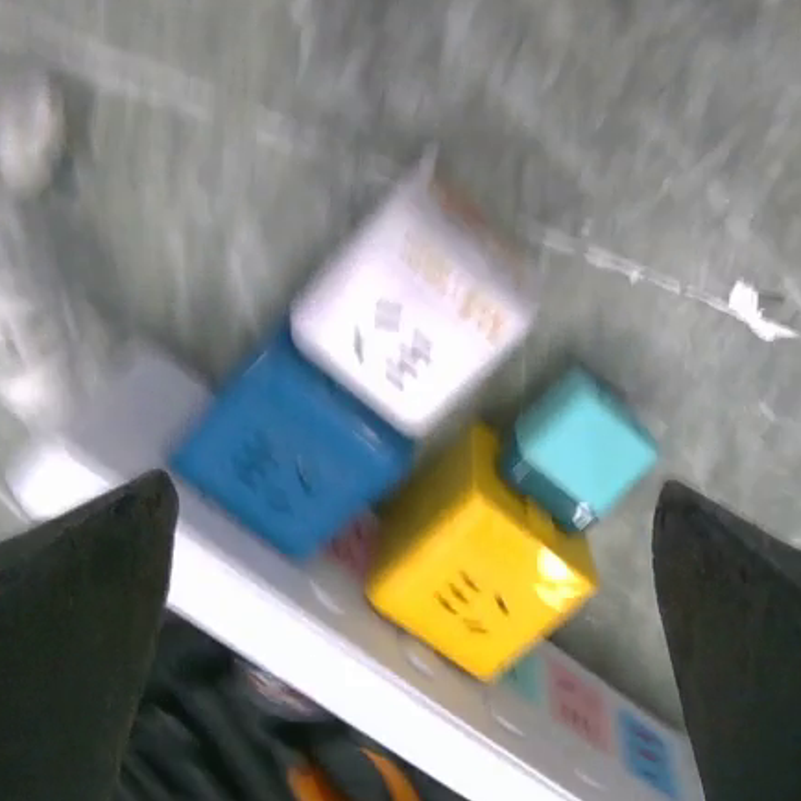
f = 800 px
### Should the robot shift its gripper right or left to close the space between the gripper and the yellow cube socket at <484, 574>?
Right.

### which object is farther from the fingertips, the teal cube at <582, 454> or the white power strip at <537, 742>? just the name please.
The white power strip.

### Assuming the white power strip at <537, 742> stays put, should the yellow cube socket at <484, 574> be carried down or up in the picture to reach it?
Down.

